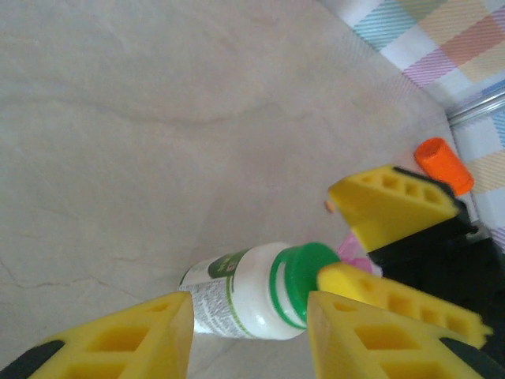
Input: If a radar at the camera scanned the scene, which of the pink tube or the white bottle located at (237, 296) would give the shorter echo delay?
Output: The white bottle.
Input: If this camera image were flipped horizontally twice, which side of the pink tube would the white bottle located at (237, 296) be on: left or right?
Output: Left.
Input: In 'the white bottle located at (237, 296) is ___ the camera than the pink tube', which phrase, closer to or farther from, would make the sentence right?
Output: Closer to.
Input: Would the pink tube sit on the right once the photo is rotated through 180 degrees?
Output: No.
